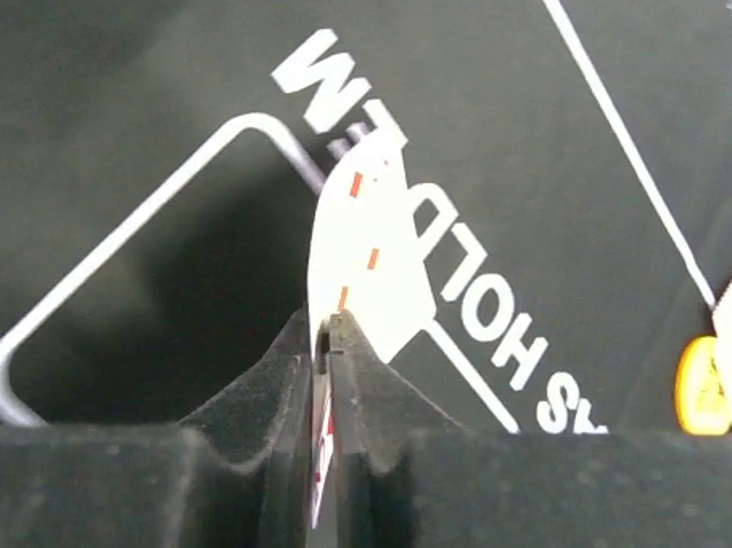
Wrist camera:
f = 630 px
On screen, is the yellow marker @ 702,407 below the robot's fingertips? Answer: Yes.
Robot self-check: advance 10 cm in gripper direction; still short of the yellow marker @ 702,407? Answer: No
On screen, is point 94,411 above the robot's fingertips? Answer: No.
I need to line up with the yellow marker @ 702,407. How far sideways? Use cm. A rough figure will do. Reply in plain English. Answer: I need to move sideways to line up with the yellow marker @ 702,407, and the move is 17 cm right.
